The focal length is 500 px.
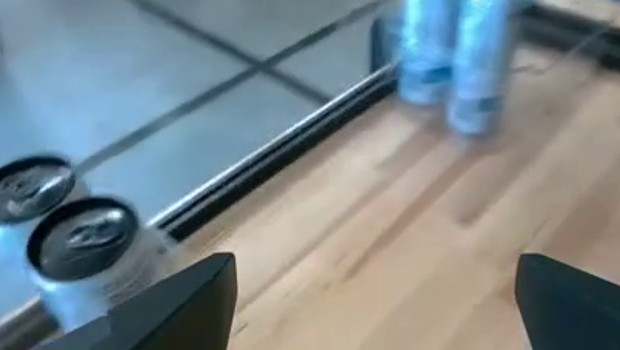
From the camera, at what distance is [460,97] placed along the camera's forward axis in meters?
0.495

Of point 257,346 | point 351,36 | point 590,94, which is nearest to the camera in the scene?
point 257,346

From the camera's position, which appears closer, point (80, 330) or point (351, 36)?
point (80, 330)

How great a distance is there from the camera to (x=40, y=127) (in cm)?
210.2

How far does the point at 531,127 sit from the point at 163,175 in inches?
59.15

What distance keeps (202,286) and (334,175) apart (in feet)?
1.355

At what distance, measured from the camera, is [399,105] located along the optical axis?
571 mm

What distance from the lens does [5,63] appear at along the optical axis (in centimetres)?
251.8

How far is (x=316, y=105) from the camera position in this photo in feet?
6.746

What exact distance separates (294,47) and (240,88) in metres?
0.398

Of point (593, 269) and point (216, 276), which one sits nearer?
point (216, 276)

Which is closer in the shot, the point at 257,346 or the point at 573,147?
the point at 257,346

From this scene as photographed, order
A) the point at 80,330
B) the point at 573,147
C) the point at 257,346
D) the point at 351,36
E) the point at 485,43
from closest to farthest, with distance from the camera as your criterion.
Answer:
the point at 80,330
the point at 257,346
the point at 485,43
the point at 573,147
the point at 351,36

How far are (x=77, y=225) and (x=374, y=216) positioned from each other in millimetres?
264

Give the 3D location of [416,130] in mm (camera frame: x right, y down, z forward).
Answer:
(115, -48, 536)

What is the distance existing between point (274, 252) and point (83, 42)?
101.16 inches

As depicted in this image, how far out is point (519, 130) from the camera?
521 mm

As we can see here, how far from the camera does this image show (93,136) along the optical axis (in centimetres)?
202.9

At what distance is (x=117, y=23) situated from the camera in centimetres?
274.5

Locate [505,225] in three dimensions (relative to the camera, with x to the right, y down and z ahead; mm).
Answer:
(173, 45, 431)

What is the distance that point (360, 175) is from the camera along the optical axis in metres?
0.494

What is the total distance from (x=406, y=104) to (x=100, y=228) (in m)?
0.396

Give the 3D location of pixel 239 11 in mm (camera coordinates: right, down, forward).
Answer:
(-379, -881, 2749)
